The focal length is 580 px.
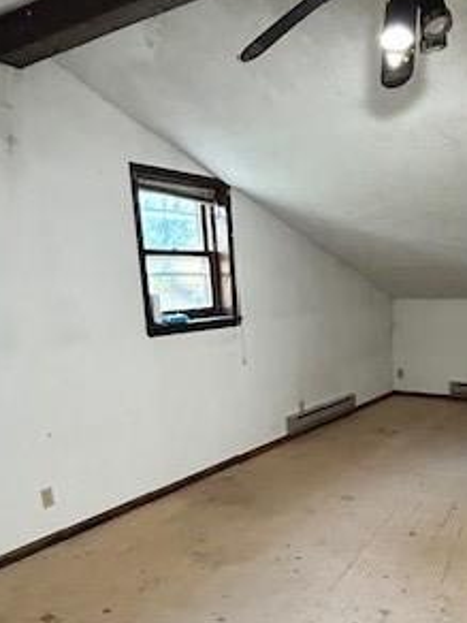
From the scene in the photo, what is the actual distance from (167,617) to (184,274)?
7.55 feet

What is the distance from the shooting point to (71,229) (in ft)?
10.9

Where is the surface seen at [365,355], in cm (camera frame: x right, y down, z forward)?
(135, 47, 576)

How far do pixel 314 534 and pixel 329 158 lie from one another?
7.14 ft

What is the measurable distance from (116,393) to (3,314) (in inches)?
30.2

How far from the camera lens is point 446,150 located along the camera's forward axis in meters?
3.27

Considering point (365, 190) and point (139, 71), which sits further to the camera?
point (365, 190)

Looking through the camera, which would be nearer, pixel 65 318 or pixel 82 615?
pixel 82 615

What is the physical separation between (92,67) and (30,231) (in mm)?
885

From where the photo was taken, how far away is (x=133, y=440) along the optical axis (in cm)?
356

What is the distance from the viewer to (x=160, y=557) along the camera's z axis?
9.38 ft

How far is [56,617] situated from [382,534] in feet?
5.26

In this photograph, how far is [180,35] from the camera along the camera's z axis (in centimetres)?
291

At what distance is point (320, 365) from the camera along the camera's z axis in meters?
5.12

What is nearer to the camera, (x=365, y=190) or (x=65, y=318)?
(x=65, y=318)

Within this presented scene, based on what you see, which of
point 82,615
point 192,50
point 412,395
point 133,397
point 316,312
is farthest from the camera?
point 412,395

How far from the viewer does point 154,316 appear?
3727 mm

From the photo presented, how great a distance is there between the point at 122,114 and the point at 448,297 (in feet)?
12.0

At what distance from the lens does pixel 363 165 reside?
11.9ft

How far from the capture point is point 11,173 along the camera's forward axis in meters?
3.12

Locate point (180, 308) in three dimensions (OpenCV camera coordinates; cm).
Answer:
(-32, 2, 401)

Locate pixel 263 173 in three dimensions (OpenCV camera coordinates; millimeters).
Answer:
(227, -833, 4001)

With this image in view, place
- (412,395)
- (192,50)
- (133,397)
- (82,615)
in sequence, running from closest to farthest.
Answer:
(82,615), (192,50), (133,397), (412,395)
